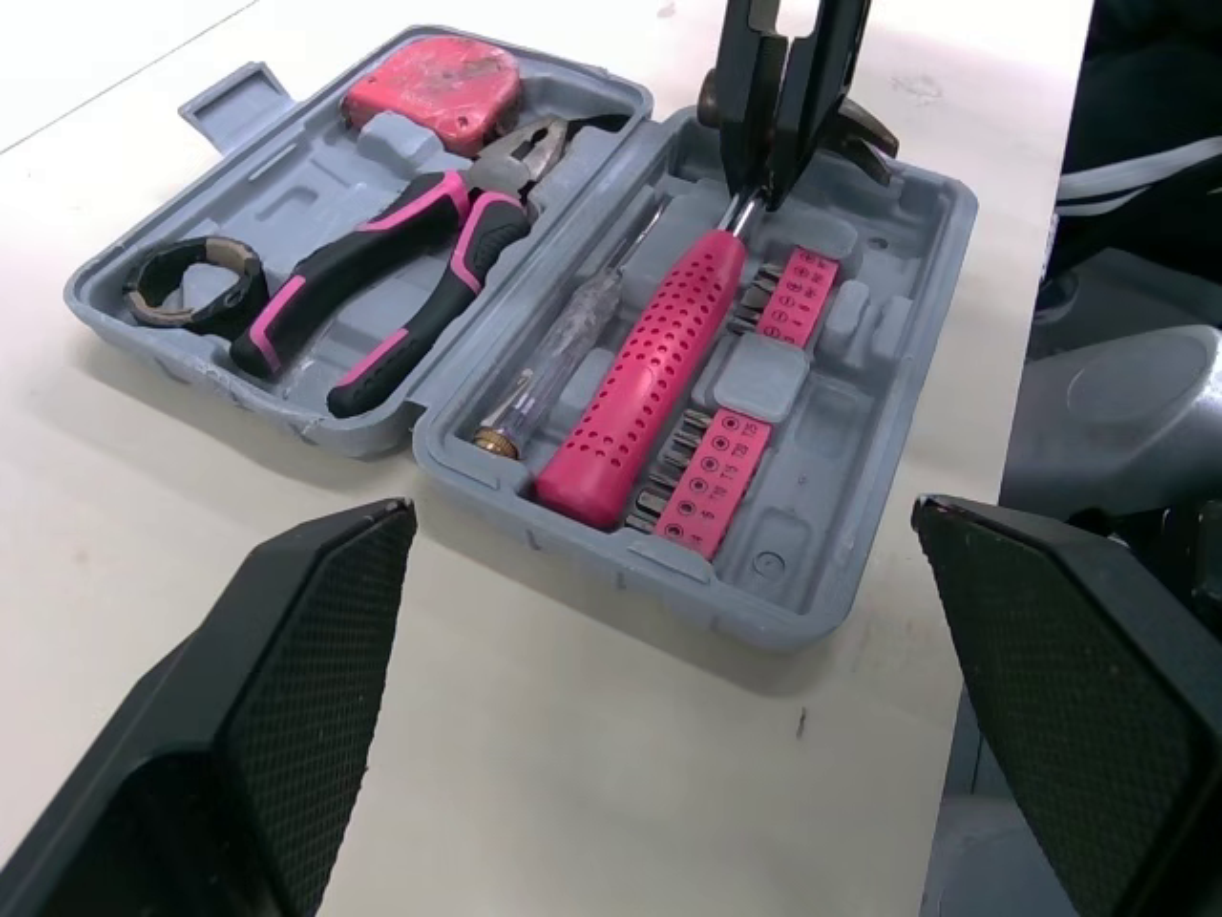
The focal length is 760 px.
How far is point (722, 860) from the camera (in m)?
0.16
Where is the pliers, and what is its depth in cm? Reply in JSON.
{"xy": [358, 260], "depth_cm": 24.6}
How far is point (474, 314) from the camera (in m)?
0.23
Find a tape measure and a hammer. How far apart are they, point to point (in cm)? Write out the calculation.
Tape measure: pixel (442, 75), depth ~ 30.2 cm
Hammer: pixel (657, 373), depth ~ 21.5 cm
Difference in the image plane ~ 15.3 cm
Depth difference = 30.2 - 21.5 = 8.7 cm
Total distance = sqrt(difference in the image plane**2 + depth difference**2) = sqrt(15.3**2 + 8.7**2) = 17.6 cm
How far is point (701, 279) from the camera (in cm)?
23.6
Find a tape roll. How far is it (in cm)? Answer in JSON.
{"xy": [153, 291], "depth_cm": 24.2}
